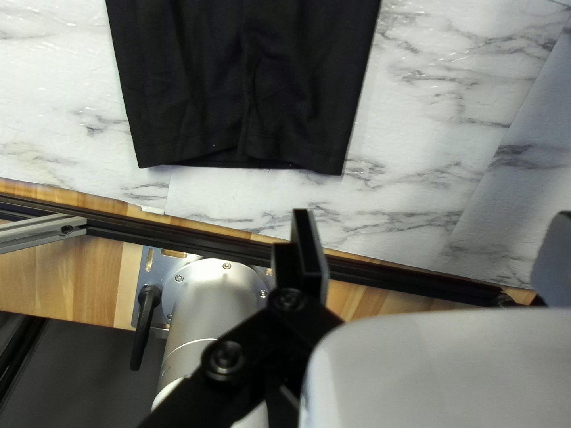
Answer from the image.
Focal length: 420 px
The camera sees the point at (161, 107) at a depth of 37 centimetres.
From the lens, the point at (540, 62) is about 40 centimetres away.
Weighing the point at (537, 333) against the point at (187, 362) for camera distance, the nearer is the point at (537, 333).
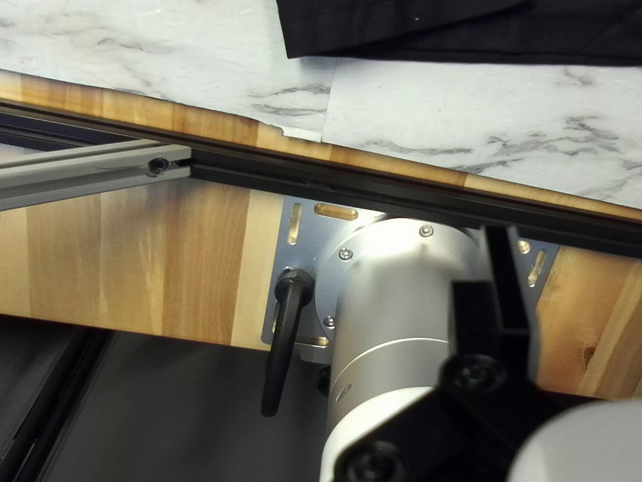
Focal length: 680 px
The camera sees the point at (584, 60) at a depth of 37 centimetres.
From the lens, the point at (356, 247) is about 45 centimetres away.
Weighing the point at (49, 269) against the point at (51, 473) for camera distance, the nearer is the point at (49, 269).
